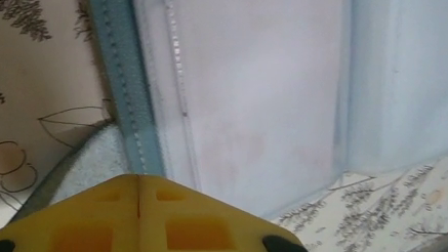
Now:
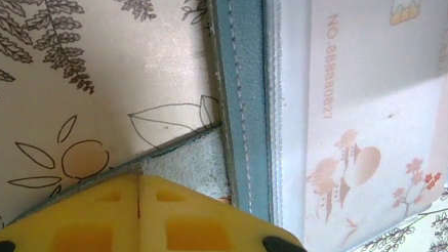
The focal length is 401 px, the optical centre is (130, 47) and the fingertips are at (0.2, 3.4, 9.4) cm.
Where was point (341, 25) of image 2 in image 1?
[207, 31]
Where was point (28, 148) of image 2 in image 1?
out of view
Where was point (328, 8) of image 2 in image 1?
[194, 18]
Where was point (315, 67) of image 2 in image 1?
[186, 66]
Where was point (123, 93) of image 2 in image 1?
[30, 101]
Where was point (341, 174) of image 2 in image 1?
[228, 157]
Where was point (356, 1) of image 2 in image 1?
[219, 11]
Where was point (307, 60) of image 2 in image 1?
[178, 61]
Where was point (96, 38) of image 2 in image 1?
[1, 58]
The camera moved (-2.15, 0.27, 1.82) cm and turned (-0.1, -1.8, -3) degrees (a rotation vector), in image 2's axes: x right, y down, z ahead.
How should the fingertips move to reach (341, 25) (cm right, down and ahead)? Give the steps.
Match in image 1: (207, 31)
Lens distortion: small
With the camera's turn undone = (207, 31) rotated by (0.1, 1.8, 3) degrees = (221, 35)
Shift in x = 221 - 341 = -120 px
Pixels from centre = 221 - 130 = 91 px
Depth = (focal length × move right - pixels from centre × move ahead) / shift = (401 × (-2.15) - 91 × 1.82) / (-120) = (-862.15 - 165.62) / (-120) = -1027.77 / (-120) = 8.6 cm
Right of the camera = (x - centre x) × depth / focal length = (341 - 130) × 8.6 / 401 = 4.5 cm
Down from the camera = (y - centre y) × depth / focal length = (25 - 47) × 8.6 / 401 = -0.5 cm
Offset = (right, down, depth) - fingertips = (4.5, -0.5, 8.6) - (0.2, 3.4, 9.4) = (4.3, -3.9, -0.8) cm
Would the fingertips close on that exact spot? no
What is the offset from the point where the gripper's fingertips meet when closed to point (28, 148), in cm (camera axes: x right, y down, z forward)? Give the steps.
Match in image 1: out of view, so can't triangulate
Depth by eye ≈ 8.2 cm
Right of the camera = (x - centre x) × depth / focal length = (28 - 130) × 8.2 / 401 = -2.1 cm
Down from the camera = (y - centre y) × depth / focal length = (148 - 47) × 8.2 / 401 = 2.1 cm
Offset = (right, down, depth) - fingertips = (-2.1, 2.1, 8.2) - (0.2, 3.4, 9.4) = (-2.3, -1.3, -1.2) cm
Would the fingertips close on that exact spot? maybe
